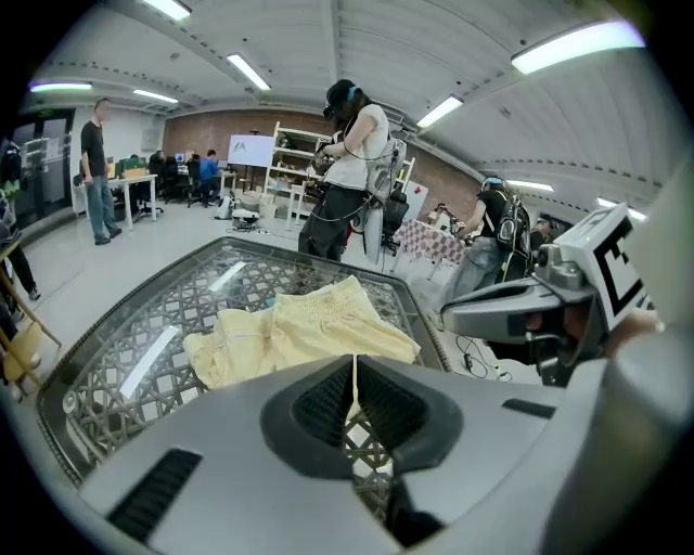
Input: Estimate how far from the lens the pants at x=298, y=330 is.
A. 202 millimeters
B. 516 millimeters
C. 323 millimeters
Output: A. 202 millimeters
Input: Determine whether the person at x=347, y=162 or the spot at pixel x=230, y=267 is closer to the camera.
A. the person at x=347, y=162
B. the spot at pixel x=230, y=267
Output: B. the spot at pixel x=230, y=267
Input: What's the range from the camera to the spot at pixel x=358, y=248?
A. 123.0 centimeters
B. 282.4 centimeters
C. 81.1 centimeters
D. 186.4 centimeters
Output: B. 282.4 centimeters
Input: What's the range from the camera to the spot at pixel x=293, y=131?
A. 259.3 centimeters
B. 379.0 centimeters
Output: A. 259.3 centimeters
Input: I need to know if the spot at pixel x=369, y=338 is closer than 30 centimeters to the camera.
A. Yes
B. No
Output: A. Yes
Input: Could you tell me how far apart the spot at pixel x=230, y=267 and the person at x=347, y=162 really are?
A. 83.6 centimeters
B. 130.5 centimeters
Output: A. 83.6 centimeters
